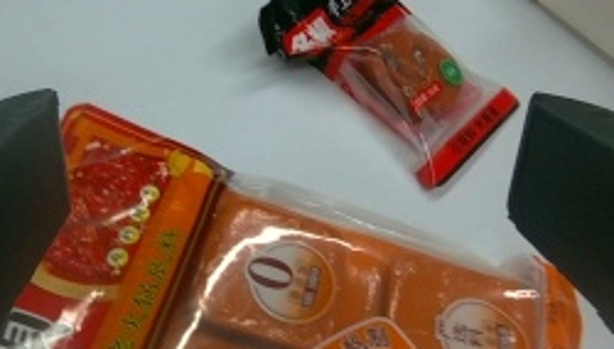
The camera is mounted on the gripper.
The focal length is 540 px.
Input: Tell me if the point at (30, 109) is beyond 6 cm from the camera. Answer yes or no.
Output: Yes
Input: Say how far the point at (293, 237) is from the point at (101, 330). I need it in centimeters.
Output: 8.6
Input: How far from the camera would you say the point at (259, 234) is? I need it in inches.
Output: 9.1
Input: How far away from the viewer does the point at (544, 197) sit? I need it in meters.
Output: 0.087
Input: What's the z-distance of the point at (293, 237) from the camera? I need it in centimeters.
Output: 23.4
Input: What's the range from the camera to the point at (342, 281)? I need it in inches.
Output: 9.0
